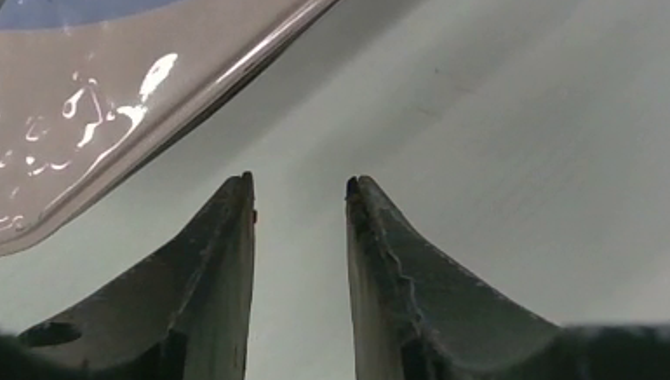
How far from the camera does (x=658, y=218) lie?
21.4 centimetres

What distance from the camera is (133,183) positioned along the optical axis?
0.188 meters

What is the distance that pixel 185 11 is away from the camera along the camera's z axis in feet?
0.381

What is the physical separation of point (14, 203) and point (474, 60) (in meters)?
0.114

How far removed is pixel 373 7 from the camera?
179 mm

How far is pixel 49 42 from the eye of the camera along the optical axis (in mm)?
115

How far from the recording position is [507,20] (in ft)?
0.607

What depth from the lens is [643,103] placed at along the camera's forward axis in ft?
0.653

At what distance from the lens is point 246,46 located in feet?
0.394

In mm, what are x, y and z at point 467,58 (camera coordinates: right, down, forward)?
(33, -33, 187)

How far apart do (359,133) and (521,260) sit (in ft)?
0.197

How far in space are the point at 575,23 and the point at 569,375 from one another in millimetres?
168

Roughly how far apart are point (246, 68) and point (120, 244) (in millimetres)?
89

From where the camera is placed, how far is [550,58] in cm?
19.1

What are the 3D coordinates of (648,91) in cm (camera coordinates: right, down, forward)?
(8.2, -2.6, 19.8)

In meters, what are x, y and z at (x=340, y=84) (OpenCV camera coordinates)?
(0.001, -0.026, 0.186)
